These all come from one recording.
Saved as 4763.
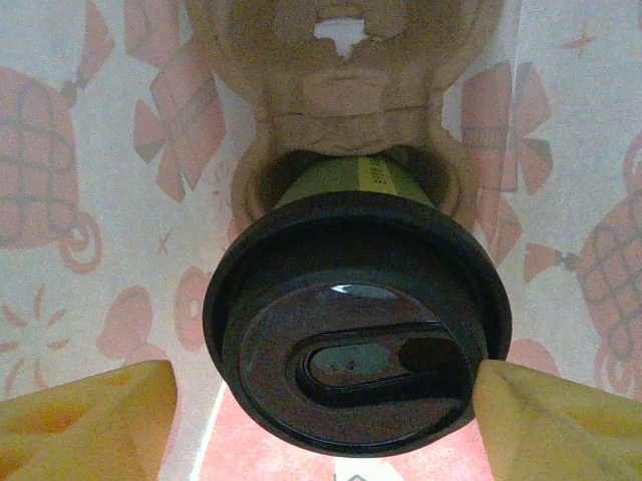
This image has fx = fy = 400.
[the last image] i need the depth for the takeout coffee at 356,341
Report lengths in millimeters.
95
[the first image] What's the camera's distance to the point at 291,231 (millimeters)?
98
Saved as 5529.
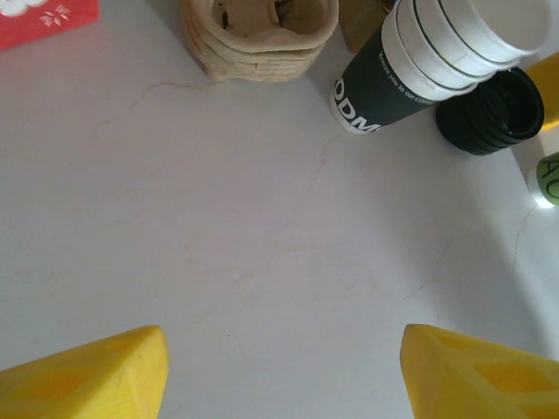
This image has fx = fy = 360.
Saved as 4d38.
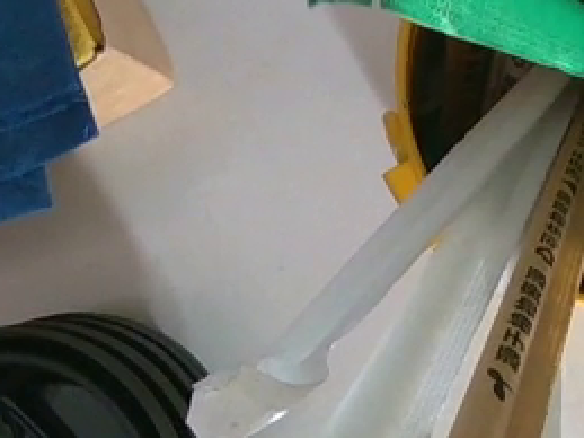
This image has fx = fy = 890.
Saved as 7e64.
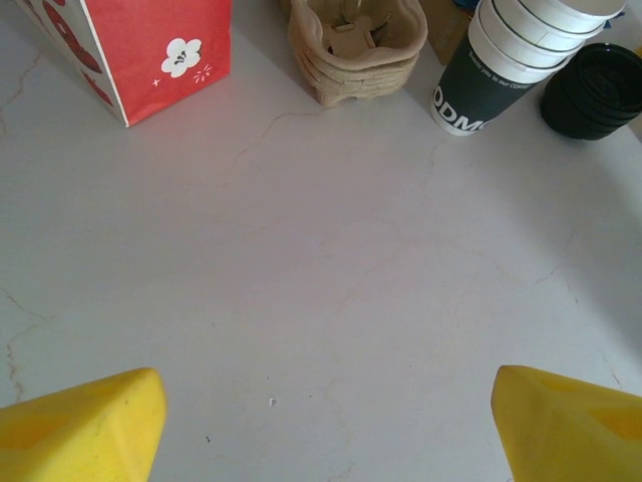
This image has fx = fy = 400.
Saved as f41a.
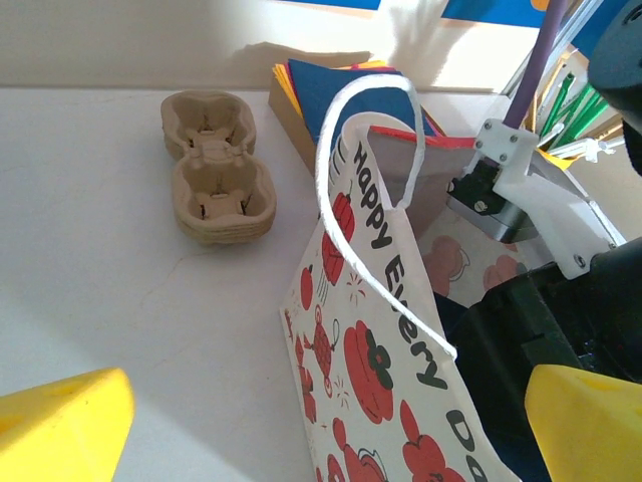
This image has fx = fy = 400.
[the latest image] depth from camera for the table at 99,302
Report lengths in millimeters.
384
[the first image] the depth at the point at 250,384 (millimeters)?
103
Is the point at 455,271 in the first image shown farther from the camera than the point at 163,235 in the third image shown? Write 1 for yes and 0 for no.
0
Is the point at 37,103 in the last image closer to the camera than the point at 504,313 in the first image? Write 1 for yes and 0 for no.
0
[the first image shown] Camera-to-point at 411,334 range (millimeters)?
93
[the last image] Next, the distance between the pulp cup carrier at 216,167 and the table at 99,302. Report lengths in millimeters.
182
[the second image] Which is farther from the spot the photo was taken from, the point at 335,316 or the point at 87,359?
point at 335,316
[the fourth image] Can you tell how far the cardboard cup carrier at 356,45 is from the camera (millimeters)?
362
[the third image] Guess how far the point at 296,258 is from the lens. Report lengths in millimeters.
283
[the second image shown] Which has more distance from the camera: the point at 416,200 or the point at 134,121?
point at 416,200
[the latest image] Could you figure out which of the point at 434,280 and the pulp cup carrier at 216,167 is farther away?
pulp cup carrier at 216,167
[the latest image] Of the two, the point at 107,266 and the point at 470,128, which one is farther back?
point at 470,128
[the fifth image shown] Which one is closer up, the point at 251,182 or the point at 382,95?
point at 251,182
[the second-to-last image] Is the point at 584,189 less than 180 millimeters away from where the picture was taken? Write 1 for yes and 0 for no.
0
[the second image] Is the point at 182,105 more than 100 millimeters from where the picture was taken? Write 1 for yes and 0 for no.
1
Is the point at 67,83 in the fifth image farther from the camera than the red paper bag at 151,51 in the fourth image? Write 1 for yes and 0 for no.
1
